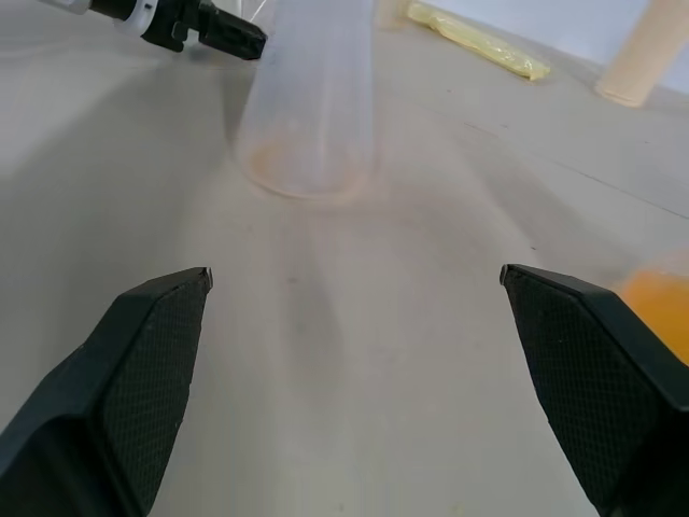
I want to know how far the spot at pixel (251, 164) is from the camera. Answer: 258 millimeters.
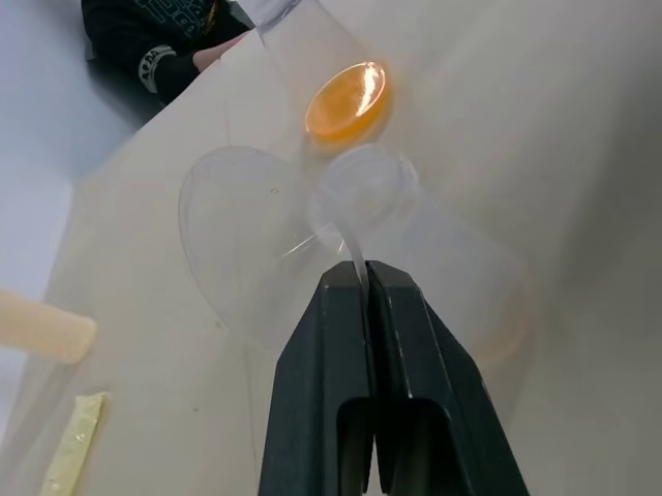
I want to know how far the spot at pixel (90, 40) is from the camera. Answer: 1003 millimeters.
